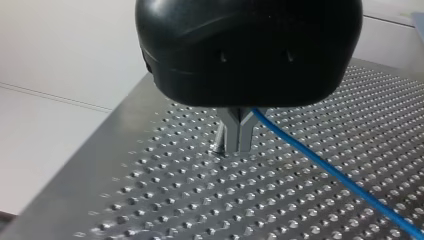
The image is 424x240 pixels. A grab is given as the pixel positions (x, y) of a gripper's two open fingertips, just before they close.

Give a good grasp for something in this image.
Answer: [[318, 175], [333, 164]]

